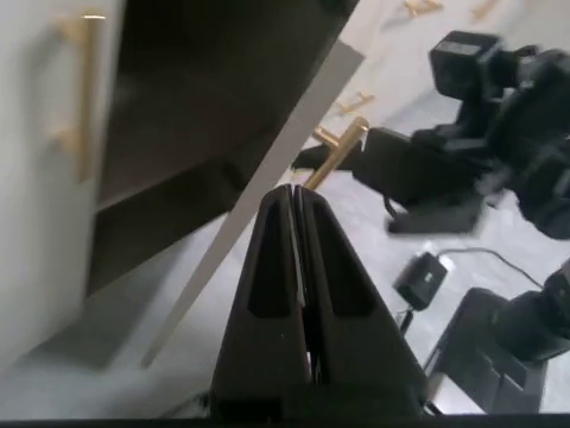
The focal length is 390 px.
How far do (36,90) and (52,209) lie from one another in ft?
0.556

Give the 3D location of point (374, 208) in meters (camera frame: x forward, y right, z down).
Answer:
(1.308, 0.295, -0.017)

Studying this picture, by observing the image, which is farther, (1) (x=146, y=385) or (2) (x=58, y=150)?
(1) (x=146, y=385)

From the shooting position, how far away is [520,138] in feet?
0.948

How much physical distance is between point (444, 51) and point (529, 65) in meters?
0.058

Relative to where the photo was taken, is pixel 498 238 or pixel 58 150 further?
pixel 498 238

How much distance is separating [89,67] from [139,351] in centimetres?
64.3

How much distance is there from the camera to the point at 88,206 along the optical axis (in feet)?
1.425

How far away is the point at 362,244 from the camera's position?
1.208 meters

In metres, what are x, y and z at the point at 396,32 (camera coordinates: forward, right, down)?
(0.784, 0.219, -0.360)

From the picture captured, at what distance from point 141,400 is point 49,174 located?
53.8cm

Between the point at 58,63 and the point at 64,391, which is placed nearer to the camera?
the point at 58,63

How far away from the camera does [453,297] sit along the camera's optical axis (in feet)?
4.095

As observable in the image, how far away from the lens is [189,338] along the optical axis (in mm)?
815

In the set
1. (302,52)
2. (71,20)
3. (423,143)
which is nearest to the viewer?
(71,20)

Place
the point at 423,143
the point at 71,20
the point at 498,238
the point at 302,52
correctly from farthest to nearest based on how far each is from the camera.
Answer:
1. the point at 498,238
2. the point at 302,52
3. the point at 423,143
4. the point at 71,20

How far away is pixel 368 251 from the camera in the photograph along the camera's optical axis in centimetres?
120.2

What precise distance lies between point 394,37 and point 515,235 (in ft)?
3.850

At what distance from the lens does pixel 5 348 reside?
0.566m

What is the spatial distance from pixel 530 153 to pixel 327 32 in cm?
38.3

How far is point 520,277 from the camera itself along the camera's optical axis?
1.502 m

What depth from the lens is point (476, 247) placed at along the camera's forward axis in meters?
1.430

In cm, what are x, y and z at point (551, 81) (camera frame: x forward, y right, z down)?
(27.3, 18.2, -9.0)
